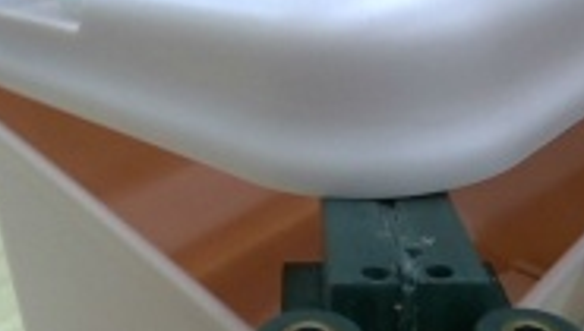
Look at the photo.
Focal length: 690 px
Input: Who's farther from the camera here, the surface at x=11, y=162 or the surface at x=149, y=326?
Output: surface at x=11, y=162
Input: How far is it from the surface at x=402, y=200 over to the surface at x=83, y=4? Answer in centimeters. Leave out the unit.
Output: 6.9
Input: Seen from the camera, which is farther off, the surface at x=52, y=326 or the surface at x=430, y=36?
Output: surface at x=52, y=326
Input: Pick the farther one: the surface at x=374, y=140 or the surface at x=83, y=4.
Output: surface at x=83, y=4
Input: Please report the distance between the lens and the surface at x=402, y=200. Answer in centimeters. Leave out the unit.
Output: 9.4
